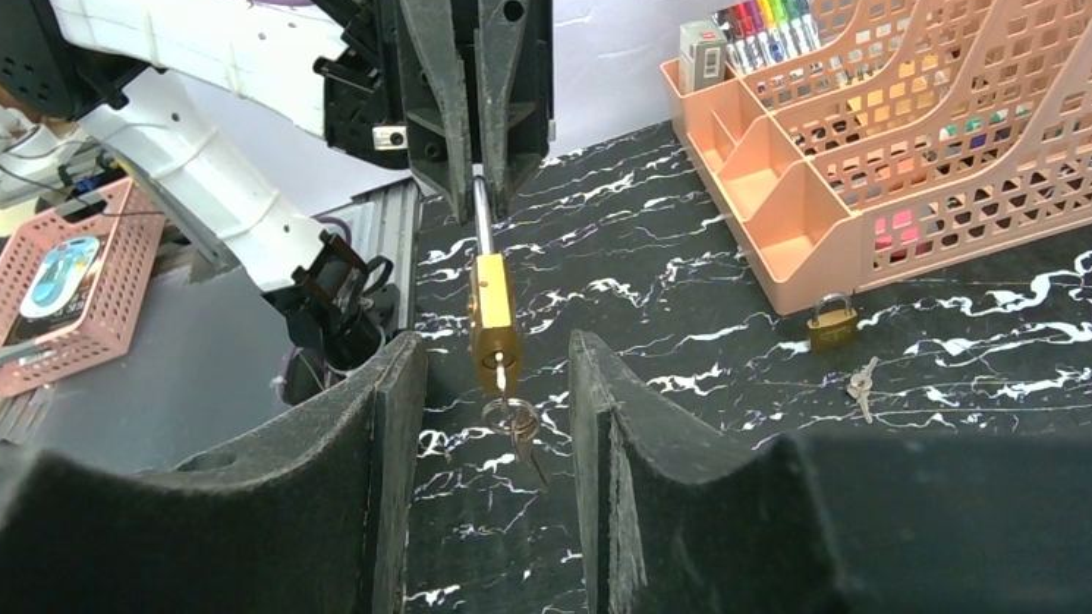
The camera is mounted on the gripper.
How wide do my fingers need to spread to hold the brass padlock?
Roughly 3.8 cm.
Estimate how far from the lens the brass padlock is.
Roughly 48.4 cm.
